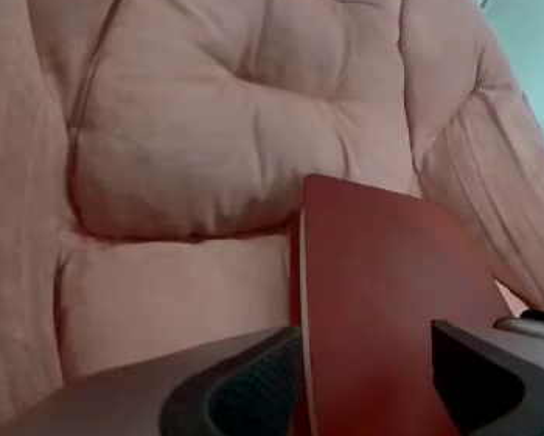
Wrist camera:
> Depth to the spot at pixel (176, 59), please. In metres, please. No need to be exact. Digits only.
0.15
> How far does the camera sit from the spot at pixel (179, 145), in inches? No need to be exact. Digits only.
6
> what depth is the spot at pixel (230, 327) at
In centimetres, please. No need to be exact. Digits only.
14
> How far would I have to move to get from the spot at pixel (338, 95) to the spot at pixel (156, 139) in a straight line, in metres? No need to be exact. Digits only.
0.19
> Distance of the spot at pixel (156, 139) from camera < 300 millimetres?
yes
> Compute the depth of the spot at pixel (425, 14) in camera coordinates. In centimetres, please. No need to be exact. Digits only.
23
